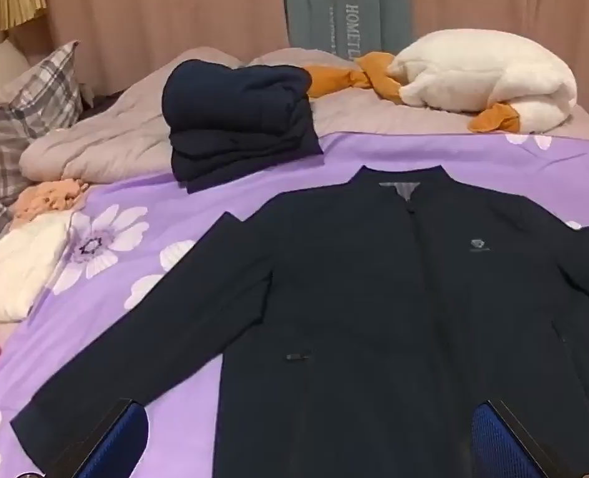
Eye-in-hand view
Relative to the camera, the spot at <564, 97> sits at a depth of twenty-eight inches.
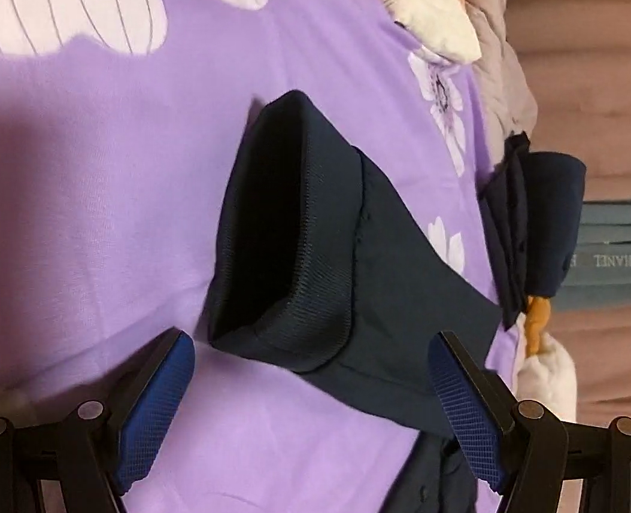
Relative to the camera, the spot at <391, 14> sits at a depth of ten inches.
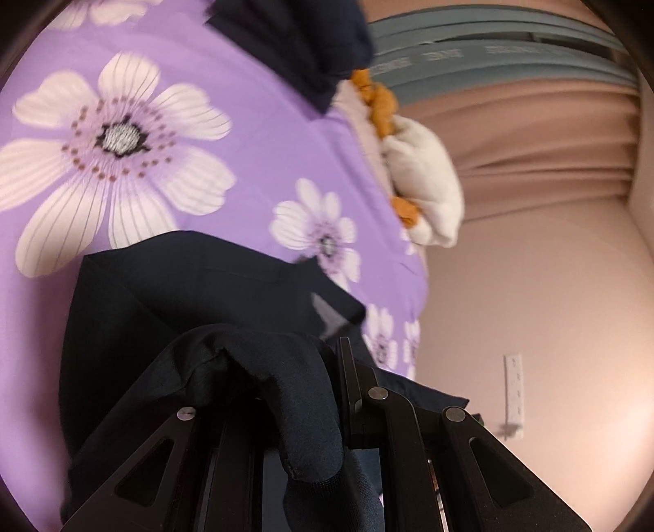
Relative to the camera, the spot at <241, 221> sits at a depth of ten inches.
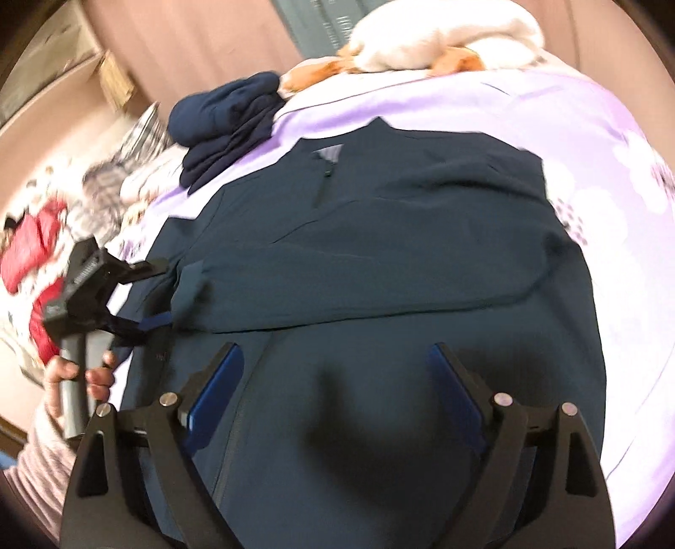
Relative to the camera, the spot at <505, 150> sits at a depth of nine inches.
